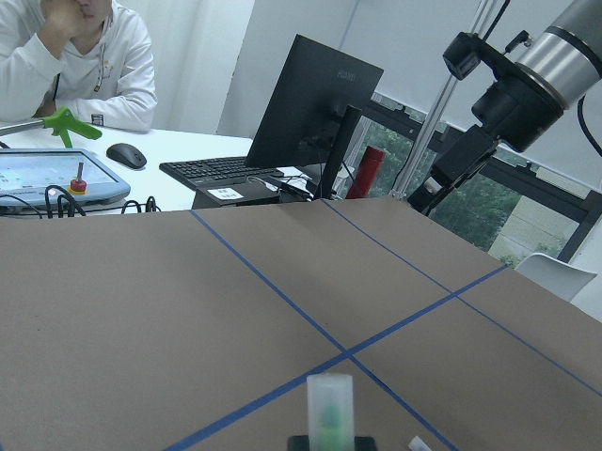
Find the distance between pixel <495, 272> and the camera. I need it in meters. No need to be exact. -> Around 1.12 m.
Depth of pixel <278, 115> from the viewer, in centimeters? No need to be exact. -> Close to 101 cm.
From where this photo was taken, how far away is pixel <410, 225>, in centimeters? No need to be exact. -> It's about 122 cm away.
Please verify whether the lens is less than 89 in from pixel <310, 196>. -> Yes.
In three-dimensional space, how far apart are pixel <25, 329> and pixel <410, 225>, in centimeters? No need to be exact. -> About 98 cm, straight-line.
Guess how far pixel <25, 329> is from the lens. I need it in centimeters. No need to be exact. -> It's roughly 44 cm from the lens.
